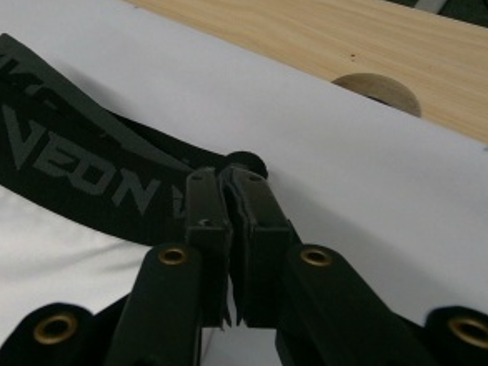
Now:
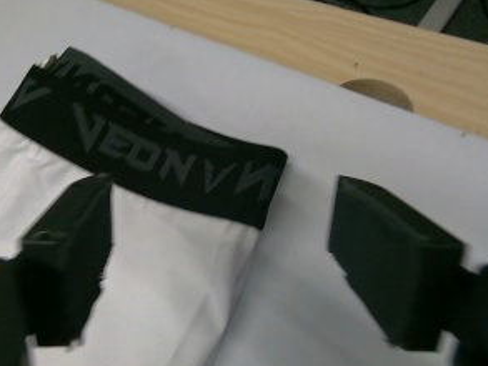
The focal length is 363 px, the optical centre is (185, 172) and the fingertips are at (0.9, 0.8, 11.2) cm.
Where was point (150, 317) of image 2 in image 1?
out of view
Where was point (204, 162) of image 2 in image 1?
[170, 188]
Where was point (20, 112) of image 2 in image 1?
out of view
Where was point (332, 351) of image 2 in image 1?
out of view
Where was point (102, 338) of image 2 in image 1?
out of view
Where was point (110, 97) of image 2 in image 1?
[54, 103]
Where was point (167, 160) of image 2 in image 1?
[123, 183]
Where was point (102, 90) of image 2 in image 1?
[44, 95]
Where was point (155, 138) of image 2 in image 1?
[108, 156]
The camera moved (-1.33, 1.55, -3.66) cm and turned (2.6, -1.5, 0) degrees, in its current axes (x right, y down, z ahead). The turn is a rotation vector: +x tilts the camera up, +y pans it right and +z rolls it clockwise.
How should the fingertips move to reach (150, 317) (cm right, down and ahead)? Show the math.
Same point in image 1: out of view, so can't triangulate
Depth by eye ≈ 15.8 cm
Right of the camera = (x - centre x) * depth / focal length = (150 - 185) * 15.8 / 363 = -1.5 cm
Down from the camera = (y - centre y) * depth / focal length = (317 - 172) * 15.8 / 363 = 6.3 cm
Offset = (right, down, depth) - fingertips = (-1.5, 6.3, 15.8) - (0.9, 0.8, 11.2) = (-2.4, 5.5, 4.6) cm
Would the fingertips close on that exact spot? no
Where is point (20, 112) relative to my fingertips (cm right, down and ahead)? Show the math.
Same point in image 1: out of view, so can't triangulate
Depth by eye ≈ 19.0 cm
Right of the camera = (x - centre x) * depth / focal length = (20 - 185) * 19.0 / 363 = -8.6 cm
Down from the camera = (y - centre y) * depth / focal length = (112 - 172) * 19.0 / 363 = -3.1 cm
Offset = (right, down, depth) - fingertips = (-8.6, -3.1, 19.0) - (0.9, 0.8, 11.2) = (-9.5, -3.9, 7.8) cm
Would the fingertips close on that exact spot? no
